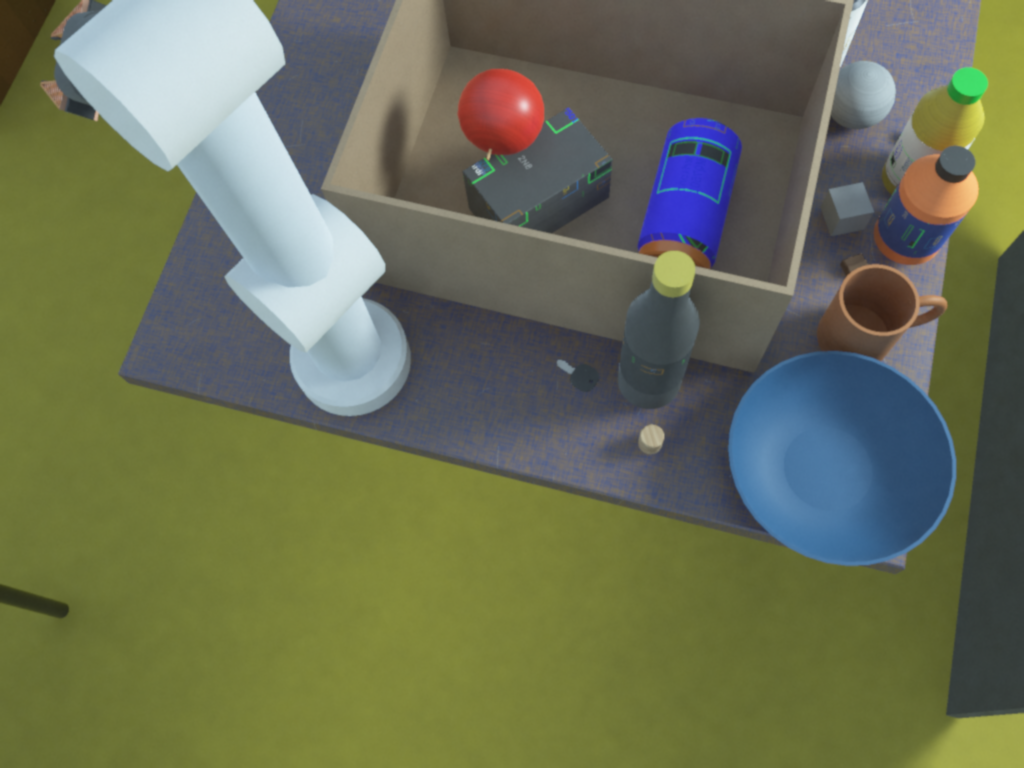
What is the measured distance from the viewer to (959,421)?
1769mm

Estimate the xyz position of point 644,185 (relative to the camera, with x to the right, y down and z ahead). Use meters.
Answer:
(0.136, -0.204, 1.013)

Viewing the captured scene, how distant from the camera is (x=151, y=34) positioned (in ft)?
1.72

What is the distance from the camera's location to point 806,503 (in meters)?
0.89

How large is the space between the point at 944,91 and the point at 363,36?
23.92 inches

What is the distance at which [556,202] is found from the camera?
0.95m

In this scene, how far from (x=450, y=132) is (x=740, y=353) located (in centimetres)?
39.1

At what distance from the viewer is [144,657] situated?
1.70 m

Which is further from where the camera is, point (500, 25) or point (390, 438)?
point (500, 25)

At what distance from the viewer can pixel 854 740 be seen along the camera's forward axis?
1593 millimetres

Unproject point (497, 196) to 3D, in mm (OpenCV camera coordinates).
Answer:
(-14, -178, 934)

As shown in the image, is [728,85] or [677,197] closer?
[677,197]

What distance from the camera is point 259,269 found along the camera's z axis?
0.72 metres

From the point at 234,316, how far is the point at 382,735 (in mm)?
917

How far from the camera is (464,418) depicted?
3.075ft

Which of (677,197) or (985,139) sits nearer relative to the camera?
(677,197)

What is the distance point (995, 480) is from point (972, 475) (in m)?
0.11
